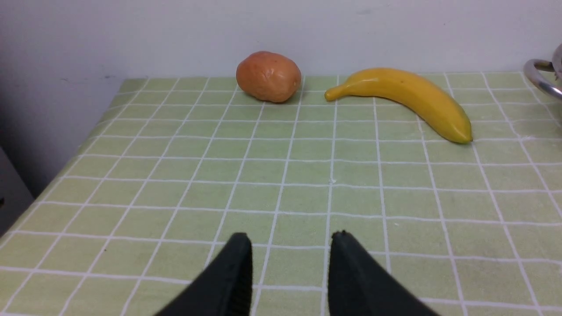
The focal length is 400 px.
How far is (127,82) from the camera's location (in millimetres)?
567

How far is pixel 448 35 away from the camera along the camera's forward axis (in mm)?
494

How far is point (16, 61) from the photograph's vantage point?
0.57 meters

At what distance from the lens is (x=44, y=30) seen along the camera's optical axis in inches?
21.08

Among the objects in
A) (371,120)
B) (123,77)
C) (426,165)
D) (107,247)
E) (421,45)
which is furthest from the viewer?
(123,77)

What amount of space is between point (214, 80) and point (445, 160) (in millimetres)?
328

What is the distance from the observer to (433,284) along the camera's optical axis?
10.73 inches

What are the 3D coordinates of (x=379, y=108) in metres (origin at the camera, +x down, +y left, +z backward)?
(-0.063, -0.111, -0.460)

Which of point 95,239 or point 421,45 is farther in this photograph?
point 421,45

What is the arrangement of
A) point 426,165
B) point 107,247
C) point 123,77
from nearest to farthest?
1. point 107,247
2. point 426,165
3. point 123,77

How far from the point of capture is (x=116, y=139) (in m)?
0.45

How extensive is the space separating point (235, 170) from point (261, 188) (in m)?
0.04

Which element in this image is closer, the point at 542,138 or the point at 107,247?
the point at 107,247

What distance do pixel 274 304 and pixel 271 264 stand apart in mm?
34

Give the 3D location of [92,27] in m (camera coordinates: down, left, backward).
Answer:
(-0.179, 0.251, -0.526)

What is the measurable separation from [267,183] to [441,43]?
0.30 meters

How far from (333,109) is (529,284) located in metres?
0.27

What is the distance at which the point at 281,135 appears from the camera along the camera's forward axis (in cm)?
43.3

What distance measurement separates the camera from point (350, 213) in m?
0.33

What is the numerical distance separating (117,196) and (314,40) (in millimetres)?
308

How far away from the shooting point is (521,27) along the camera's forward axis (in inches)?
18.89

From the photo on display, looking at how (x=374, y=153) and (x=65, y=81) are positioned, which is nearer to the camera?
(x=374, y=153)

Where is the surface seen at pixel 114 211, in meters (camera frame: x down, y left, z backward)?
(0.043, 0.150, -0.356)
